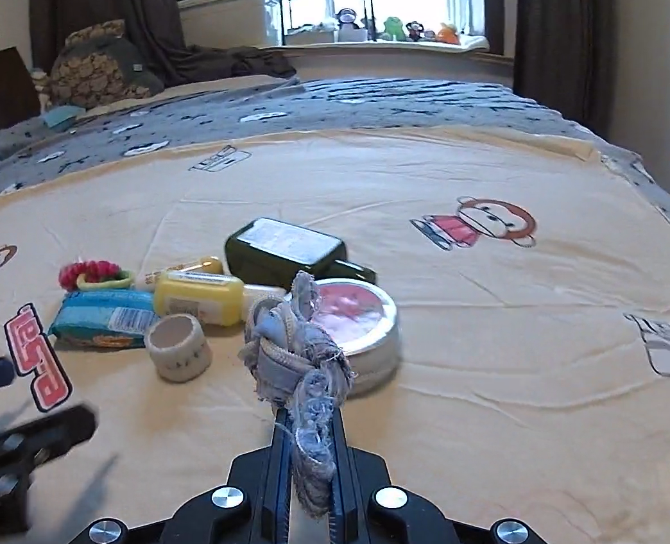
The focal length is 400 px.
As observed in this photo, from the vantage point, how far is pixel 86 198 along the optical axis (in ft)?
1.598

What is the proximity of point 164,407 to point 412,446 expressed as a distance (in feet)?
0.428

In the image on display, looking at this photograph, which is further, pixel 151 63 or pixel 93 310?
pixel 151 63

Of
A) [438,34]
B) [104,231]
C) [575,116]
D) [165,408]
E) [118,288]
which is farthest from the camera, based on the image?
[438,34]

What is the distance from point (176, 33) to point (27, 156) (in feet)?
2.977

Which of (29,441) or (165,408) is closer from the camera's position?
(29,441)

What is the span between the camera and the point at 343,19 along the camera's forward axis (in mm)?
1958

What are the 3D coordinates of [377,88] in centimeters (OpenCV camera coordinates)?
(12.4, -51.6, 102.3)

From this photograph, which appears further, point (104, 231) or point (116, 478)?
point (104, 231)

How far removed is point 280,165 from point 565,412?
0.416 metres

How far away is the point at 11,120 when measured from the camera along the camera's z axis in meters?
1.159

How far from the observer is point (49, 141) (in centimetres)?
94.2

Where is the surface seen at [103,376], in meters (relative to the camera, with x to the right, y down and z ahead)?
(-0.143, 0.062, 0.209)

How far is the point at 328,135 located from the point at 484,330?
0.431 meters

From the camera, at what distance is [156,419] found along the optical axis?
0.599 ft

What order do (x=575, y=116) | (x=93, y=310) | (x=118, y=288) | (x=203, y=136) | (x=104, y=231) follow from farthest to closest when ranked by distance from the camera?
(x=575, y=116) → (x=203, y=136) → (x=104, y=231) → (x=118, y=288) → (x=93, y=310)

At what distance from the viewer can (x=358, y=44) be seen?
147.9cm

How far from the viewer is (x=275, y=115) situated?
0.721m

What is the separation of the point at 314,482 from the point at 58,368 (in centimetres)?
22.4

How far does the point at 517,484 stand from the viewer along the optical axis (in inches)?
5.65

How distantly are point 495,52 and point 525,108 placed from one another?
2.933 ft

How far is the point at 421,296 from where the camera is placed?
0.258 m

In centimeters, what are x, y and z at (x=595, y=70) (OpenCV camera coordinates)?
(108.6, -87.6, 122.6)
